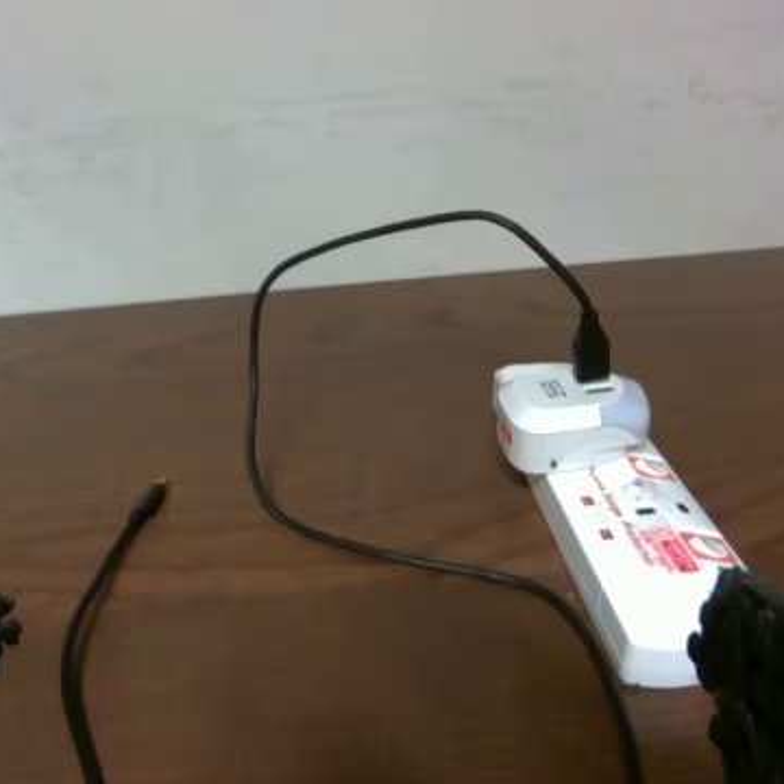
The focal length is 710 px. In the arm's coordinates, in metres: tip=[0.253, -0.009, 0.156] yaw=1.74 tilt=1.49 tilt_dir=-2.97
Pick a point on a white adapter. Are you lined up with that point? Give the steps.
White adapter: pixel (647, 552)
Where the gripper would land if lowered vertically: below the picture
Error right in the picture ≈ 0.115 m
Error up in the picture ≈ 0.155 m
Picture right, in the arm's axes = (cos(yaw), sin(yaw)) = (cos(1.74), sin(1.74)) = (-0.168, 0.986)
Picture up, in the arm's axes = (-sin(yaw), cos(yaw)) = (-0.986, -0.168)
Move = error right * picture right + error up * picture up = 0.115 * (-0.168, 0.986) + 0.155 * (-0.986, -0.168) = (-0.172, 0.087) m
Goal = tip + move = (0.253, -0.009) + (-0.172, 0.087) = (0.081, 0.078) m
Length of the move = sqrt((-0.172)^2 + 0.087^2) = 0.193 m
Lined up (within 0.02 m)? 0.193 >= 0.02, so no
